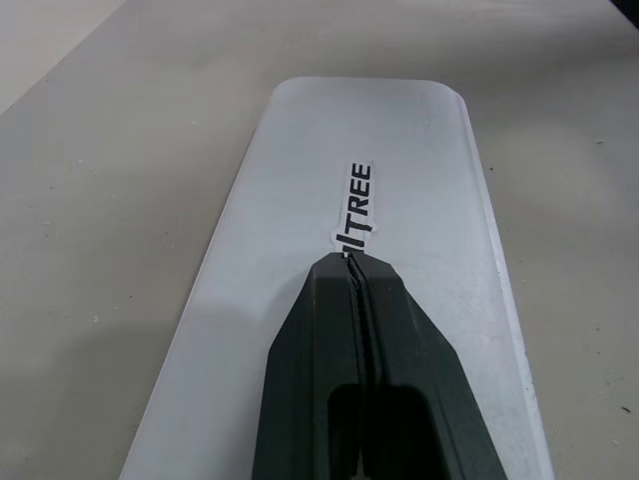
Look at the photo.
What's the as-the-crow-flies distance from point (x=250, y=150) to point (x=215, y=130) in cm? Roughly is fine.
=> About 6 cm.
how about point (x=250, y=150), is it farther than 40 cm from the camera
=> No.
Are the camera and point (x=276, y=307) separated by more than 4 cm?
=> Yes.
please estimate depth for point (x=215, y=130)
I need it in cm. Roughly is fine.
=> About 20 cm.
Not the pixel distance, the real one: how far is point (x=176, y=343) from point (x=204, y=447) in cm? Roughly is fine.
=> About 3 cm.
